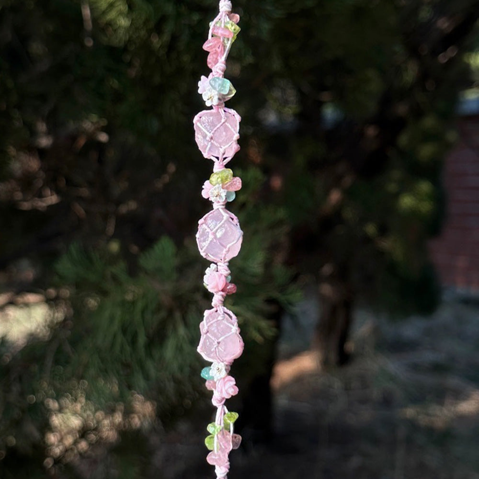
Calculate the distance from the pink gemstone chip at (220, 336) to the raw pink gemstone at (219, 235). In m, please.
~0.03 metres.
Calculate the distance from the point at (227, 228) to the wrapped rose quartz at (217, 133). In m, please.
~0.03 metres.
Calculate the distance from the point at (225, 229) to the point at (231, 136). In m, please.
~0.03 metres.
how far away is the raw pink gemstone at (219, 235) from the camera in this shot
In m, please.
~0.30 metres.
Report the depth value at the pink gemstone chip at (220, 336). In m, please.
~0.30 metres.
Tell me the distance between the camera and the wrapped rose quartz at (217, 133). In m, please.
~0.30 metres.
what depth is the point at (209, 190) at
In m, please.
~0.30 metres.
From where this photo was taken, how far away is the point at (227, 228) in m?
~0.30 metres.
